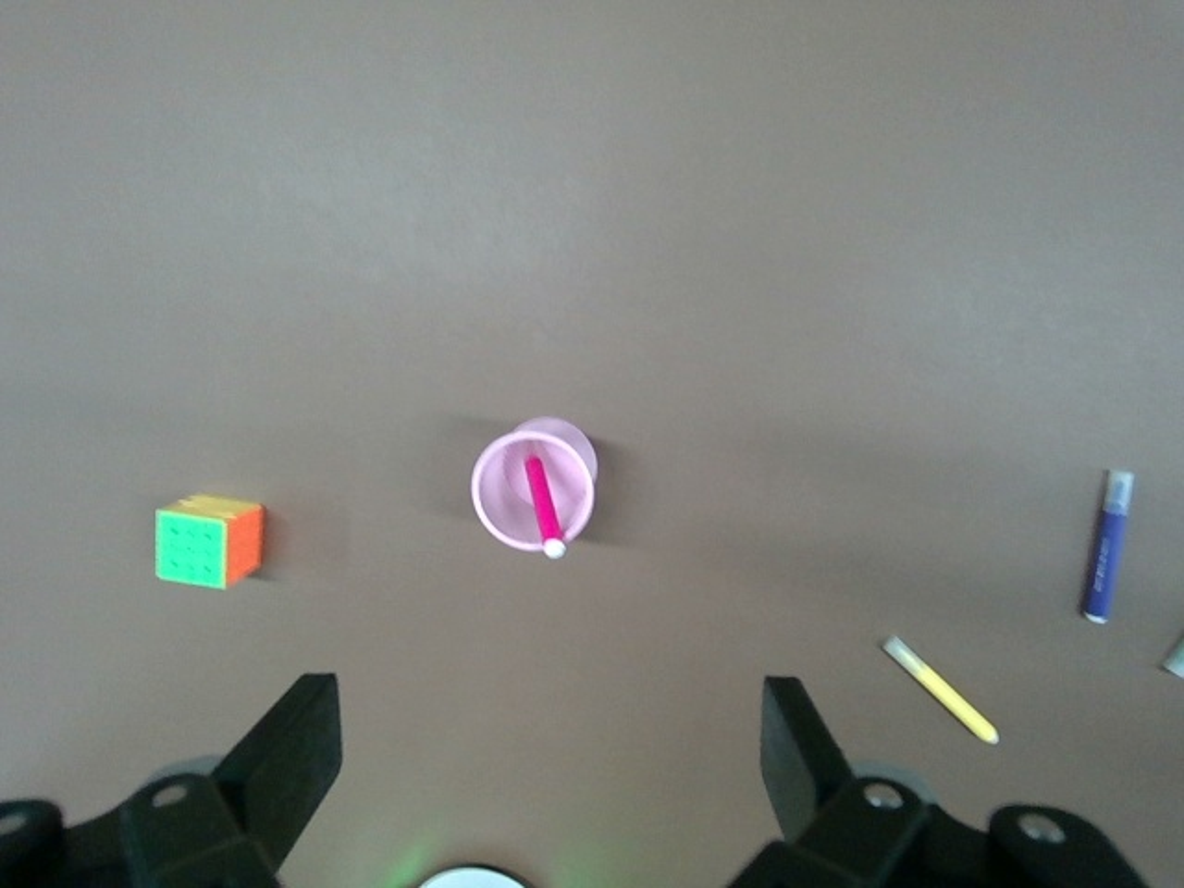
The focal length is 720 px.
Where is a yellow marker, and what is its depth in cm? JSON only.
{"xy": [894, 646], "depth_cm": 63.0}
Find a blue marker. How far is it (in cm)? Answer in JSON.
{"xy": [1120, 481], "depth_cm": 58.9}
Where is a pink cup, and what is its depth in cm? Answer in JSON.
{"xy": [504, 500], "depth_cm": 58.7}
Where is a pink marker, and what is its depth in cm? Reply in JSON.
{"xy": [541, 491], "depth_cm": 54.6}
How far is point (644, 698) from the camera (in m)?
0.660
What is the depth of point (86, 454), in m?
0.651
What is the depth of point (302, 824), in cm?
13.2
